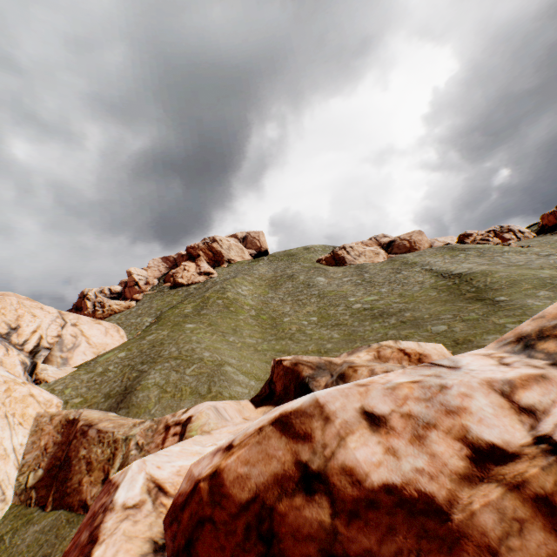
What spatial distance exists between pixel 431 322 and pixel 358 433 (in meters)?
23.2

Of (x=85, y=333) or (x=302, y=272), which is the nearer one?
(x=85, y=333)

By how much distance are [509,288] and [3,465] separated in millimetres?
36664

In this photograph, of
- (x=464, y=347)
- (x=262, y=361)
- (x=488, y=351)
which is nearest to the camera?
(x=488, y=351)

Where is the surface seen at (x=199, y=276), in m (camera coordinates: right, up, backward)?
(-21.30, 0.59, -75.31)

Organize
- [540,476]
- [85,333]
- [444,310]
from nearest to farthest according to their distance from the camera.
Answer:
[540,476] < [444,310] < [85,333]

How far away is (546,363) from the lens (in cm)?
505

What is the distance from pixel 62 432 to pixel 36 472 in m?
2.05

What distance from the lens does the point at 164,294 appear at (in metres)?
70.1

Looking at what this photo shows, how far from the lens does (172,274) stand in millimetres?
77312

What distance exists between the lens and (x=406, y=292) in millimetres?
34344

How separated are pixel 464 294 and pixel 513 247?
82.8 feet

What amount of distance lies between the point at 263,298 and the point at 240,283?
902 centimetres

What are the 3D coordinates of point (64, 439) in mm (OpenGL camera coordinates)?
(-11466, -8664, -14945)

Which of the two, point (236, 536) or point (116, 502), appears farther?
point (116, 502)

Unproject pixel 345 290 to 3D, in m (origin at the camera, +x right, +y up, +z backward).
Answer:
(10.38, -1.83, -43.41)

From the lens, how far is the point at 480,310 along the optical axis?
22.5 metres

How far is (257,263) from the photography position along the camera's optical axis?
3142 inches

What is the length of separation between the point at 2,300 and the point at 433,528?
30.2 meters

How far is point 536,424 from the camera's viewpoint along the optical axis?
12.9ft

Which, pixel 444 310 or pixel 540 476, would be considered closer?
pixel 540 476

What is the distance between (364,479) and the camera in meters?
3.51

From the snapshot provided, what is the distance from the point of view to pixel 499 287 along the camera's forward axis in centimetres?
2581
